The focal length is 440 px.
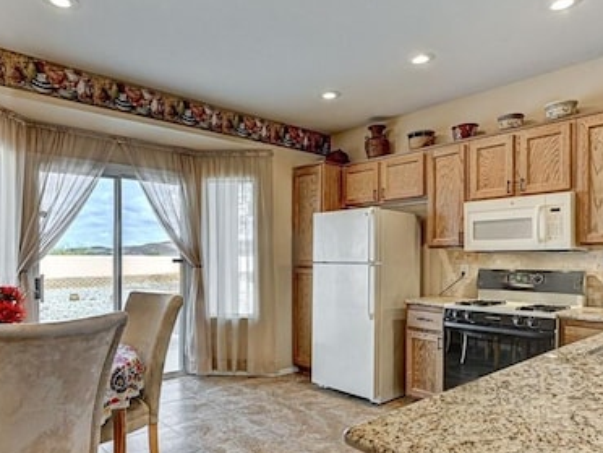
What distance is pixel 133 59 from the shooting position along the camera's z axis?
10.1 ft

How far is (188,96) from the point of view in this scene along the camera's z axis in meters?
3.82

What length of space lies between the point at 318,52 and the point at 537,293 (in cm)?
242

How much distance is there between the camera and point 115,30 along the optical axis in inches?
105

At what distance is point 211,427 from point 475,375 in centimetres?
197

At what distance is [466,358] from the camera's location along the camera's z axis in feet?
10.8

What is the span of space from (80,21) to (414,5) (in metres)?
1.92

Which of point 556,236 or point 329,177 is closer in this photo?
point 556,236

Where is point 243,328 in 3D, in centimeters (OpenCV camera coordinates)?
(-61, 106, 444)

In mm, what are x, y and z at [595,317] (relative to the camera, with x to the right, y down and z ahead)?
(1798, 568, 2792)

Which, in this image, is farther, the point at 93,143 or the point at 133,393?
the point at 93,143

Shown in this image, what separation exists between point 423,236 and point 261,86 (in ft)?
6.55

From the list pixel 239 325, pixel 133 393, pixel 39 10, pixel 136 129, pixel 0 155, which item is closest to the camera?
pixel 133 393

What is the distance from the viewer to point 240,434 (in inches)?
117

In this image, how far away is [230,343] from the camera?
14.5ft

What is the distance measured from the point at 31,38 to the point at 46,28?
0.65 ft

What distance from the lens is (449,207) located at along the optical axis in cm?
374

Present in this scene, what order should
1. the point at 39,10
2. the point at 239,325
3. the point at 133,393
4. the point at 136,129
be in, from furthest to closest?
the point at 239,325
the point at 136,129
the point at 39,10
the point at 133,393

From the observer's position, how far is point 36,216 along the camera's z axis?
339 centimetres

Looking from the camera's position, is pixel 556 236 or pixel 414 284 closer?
pixel 556 236

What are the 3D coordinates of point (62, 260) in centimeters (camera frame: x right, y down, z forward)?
(-211, 30, 370)

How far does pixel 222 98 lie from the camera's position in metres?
3.88

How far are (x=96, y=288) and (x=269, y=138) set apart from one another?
7.34 feet
